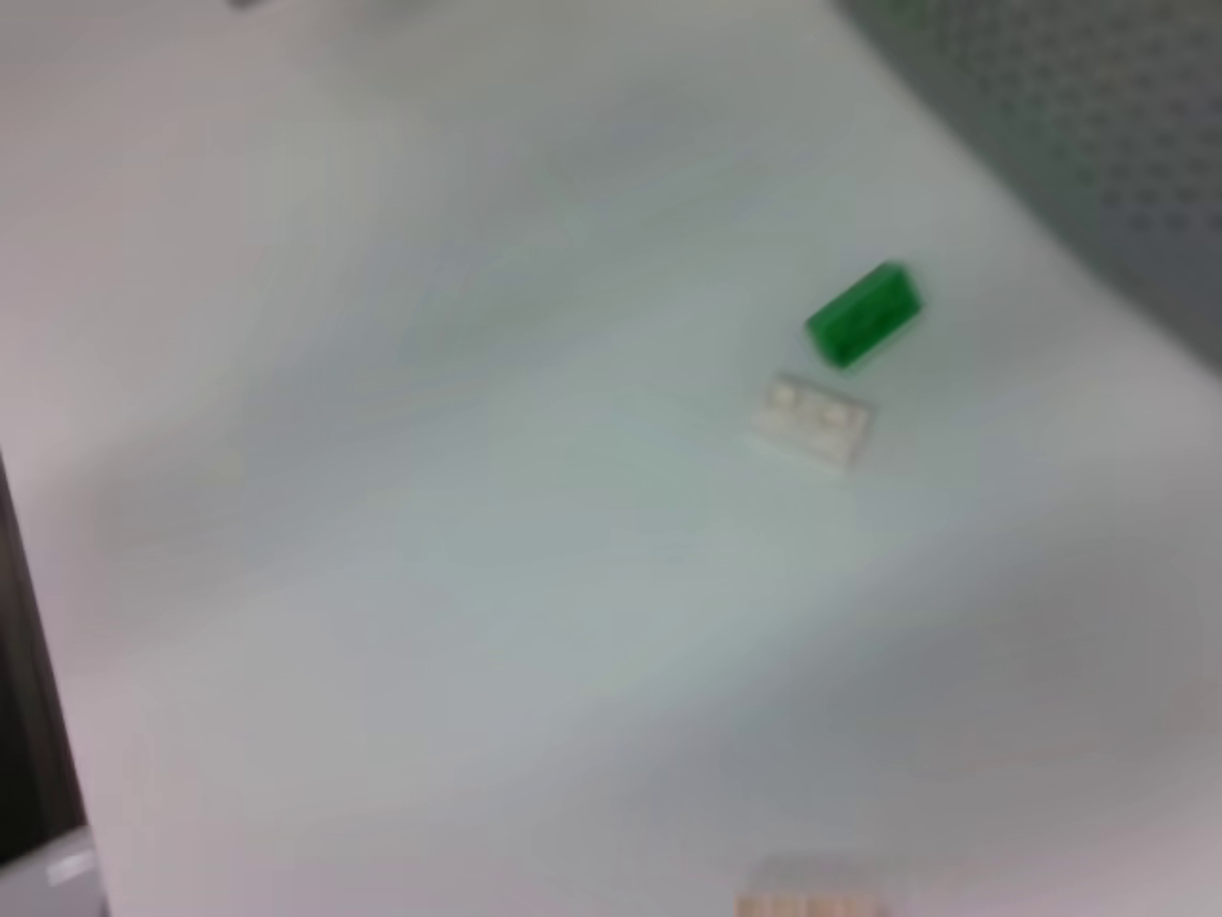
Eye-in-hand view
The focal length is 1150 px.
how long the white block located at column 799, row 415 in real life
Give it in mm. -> 31 mm
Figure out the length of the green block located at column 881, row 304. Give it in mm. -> 34 mm
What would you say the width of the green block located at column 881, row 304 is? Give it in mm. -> 18 mm
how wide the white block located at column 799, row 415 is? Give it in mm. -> 18 mm
